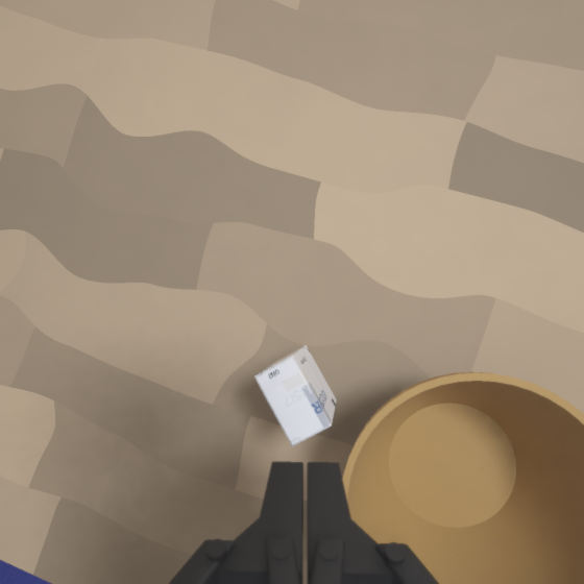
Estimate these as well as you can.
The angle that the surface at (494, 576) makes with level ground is 66°.
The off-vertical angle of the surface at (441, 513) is 90°.
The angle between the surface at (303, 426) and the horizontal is 0°.
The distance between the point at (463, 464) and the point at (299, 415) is 3.6 inches.
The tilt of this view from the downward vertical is 8°.
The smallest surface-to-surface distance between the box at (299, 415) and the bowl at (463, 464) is 0.4 inches.
